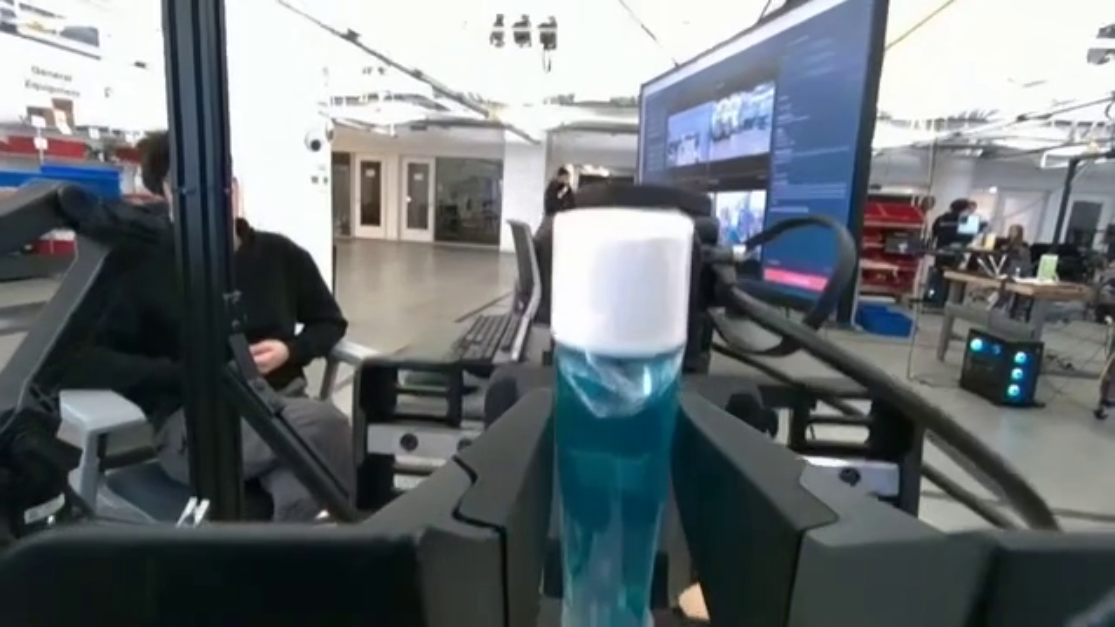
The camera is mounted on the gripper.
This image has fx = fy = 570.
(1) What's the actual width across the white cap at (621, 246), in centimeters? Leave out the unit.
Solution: 2
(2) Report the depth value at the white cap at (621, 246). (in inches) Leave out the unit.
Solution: 3
